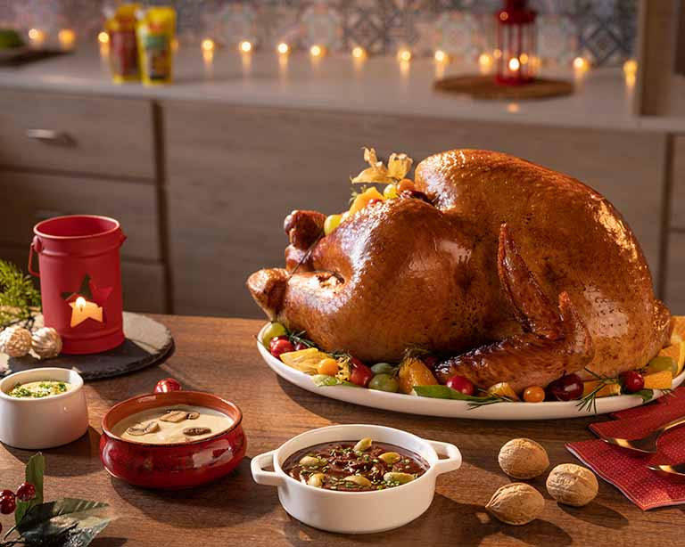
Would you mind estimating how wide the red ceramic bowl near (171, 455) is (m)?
0.116 metres.
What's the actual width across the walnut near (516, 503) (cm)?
3.2 centimetres.
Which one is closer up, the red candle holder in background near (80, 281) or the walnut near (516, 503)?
The walnut.
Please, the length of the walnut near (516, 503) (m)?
0.046 metres.
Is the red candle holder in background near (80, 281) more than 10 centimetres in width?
No.
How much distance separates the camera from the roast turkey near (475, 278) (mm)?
1533 millimetres.
